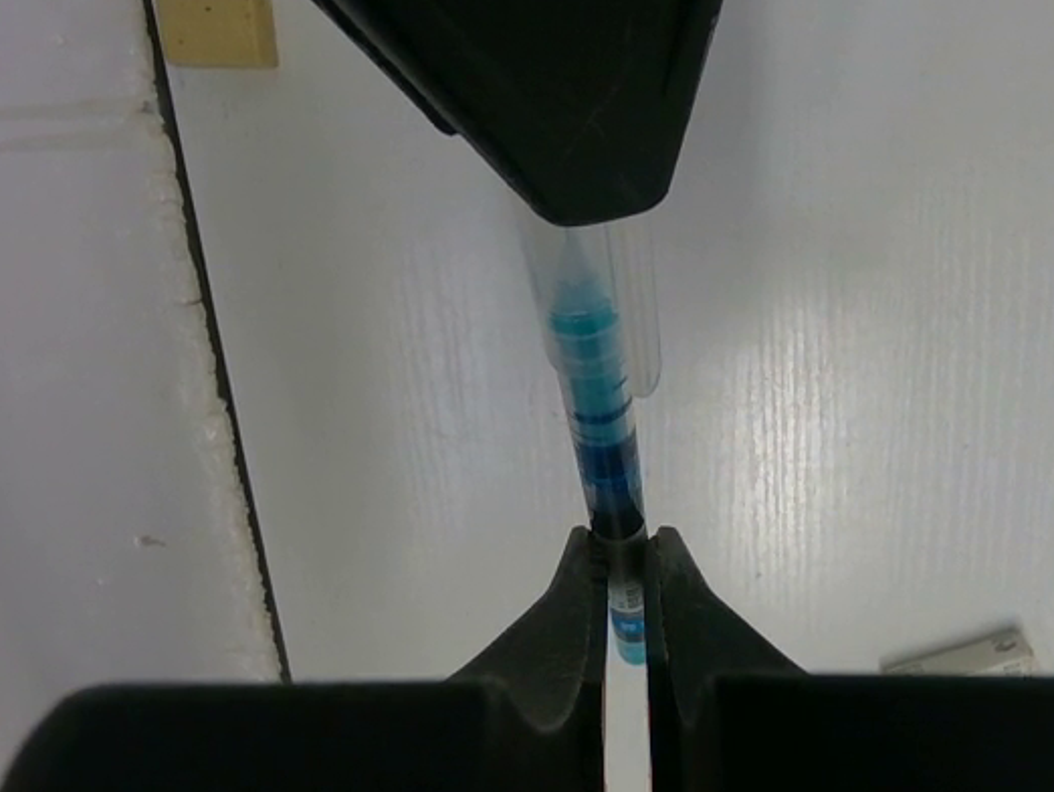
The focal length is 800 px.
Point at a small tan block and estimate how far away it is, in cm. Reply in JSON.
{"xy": [213, 25], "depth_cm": 24.9}
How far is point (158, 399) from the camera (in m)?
0.298
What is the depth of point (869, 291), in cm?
26.2
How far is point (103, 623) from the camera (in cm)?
33.4
